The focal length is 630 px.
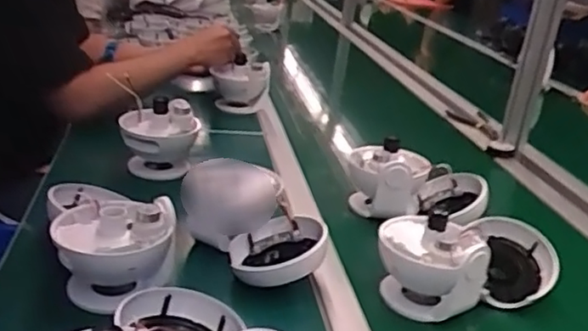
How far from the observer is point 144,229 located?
63.8 cm

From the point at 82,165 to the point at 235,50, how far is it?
374mm

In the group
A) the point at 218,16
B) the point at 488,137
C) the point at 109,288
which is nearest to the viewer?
the point at 109,288

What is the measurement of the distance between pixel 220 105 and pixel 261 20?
0.985 meters

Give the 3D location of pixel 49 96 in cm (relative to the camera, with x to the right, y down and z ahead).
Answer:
(-43.8, -12.4, 112.8)

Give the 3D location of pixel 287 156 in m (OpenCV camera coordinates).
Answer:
(-0.011, -0.016, 1.101)

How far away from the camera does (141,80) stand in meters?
1.316

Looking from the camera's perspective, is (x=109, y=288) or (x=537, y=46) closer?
(x=109, y=288)

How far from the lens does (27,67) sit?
1.154 m

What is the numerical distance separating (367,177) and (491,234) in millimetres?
187

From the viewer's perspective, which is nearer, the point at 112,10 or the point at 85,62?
the point at 85,62

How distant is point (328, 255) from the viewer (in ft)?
2.330

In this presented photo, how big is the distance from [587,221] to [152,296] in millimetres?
729

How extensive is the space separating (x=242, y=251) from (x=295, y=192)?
316mm

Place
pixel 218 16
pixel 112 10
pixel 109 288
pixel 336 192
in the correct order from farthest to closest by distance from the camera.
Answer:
pixel 112 10, pixel 218 16, pixel 336 192, pixel 109 288

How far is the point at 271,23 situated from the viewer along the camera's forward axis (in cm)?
214.3

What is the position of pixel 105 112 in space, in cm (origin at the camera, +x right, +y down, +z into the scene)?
(-32.0, -9.0, 107.1)

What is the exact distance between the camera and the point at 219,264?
749 mm

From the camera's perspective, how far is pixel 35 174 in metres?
1.245

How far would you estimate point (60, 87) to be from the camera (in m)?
1.098

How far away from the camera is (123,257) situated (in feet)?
1.964

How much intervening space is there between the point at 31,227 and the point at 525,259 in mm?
600

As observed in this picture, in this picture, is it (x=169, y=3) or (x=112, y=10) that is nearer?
(x=169, y=3)
